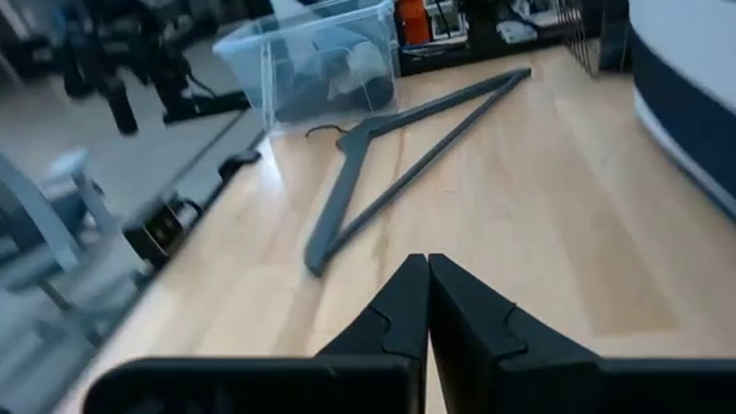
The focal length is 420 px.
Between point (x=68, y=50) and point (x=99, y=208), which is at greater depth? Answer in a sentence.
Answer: Of point (x=68, y=50) and point (x=99, y=208), the camera is farther from point (x=99, y=208).
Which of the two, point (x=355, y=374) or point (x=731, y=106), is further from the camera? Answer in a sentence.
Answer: Between point (x=355, y=374) and point (x=731, y=106), the object deeper in the scene is point (x=731, y=106).
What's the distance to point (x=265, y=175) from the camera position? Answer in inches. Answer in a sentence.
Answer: From where the picture was taken, point (x=265, y=175) is about 22.1 in away.
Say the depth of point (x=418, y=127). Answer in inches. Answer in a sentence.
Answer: Point (x=418, y=127) has a depth from the camera of 22.1 in.
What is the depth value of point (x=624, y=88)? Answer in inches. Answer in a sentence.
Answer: In this image, the depth of point (x=624, y=88) is roughly 19.8 in.
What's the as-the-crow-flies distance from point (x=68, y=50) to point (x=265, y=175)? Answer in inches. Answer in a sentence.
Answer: Point (x=265, y=175) lies at a distance from point (x=68, y=50) of about 21.1 in.
